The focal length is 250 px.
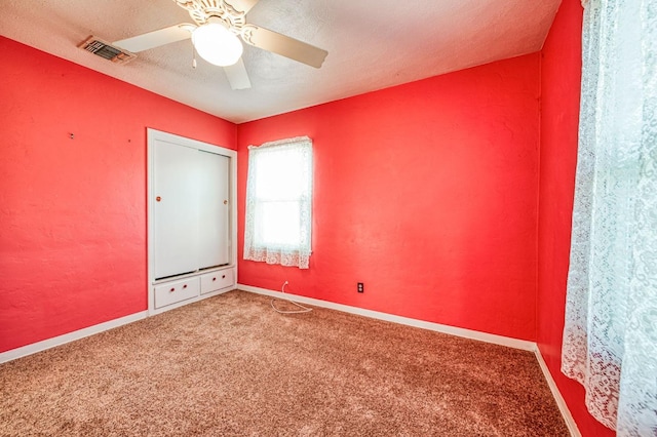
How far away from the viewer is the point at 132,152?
266 centimetres

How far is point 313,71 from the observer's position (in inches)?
93.0

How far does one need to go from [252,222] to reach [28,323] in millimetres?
2179

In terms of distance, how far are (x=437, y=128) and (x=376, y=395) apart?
7.44 feet

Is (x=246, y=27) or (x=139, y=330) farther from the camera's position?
(x=139, y=330)

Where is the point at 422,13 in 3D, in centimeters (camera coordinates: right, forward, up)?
(62, 167, 136)

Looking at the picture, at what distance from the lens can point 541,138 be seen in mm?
1967

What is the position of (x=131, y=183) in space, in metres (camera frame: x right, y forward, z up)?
(-2.08, 2.66, 0.37)

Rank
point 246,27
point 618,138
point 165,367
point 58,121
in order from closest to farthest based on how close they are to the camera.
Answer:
1. point 618,138
2. point 246,27
3. point 165,367
4. point 58,121

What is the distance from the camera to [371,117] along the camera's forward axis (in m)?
2.77

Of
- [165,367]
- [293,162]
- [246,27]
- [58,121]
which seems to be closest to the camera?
[246,27]

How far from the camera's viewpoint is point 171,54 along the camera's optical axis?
6.99 feet

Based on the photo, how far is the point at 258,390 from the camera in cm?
160

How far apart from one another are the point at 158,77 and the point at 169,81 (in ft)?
0.32

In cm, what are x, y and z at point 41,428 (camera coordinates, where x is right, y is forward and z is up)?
(-149, 131, -109)

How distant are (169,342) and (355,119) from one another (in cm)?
286

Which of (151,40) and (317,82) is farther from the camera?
(317,82)

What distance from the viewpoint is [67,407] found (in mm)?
1450

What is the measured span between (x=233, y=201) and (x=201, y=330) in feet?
6.22

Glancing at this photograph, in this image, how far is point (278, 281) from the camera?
342 centimetres

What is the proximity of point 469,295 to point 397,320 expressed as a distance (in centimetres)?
75

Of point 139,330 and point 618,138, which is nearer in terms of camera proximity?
point 618,138

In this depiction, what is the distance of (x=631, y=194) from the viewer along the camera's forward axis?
69cm
